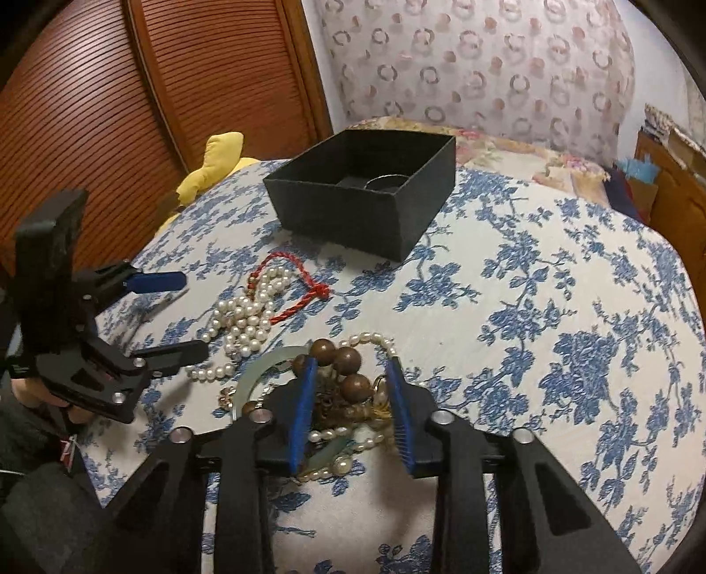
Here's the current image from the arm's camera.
the surface at (x=144, y=277) camera depth ... 7 in.
distance camera to the surface at (x=513, y=105) ... 50 in.
camera-to-surface at (x=557, y=164) distance ... 31 in.
the surface at (x=361, y=316) distance from lens ... 7 in.
the surface at (x=282, y=365) distance to camera ... 6 in.
the surface at (x=358, y=511) camera range ... 4 in.
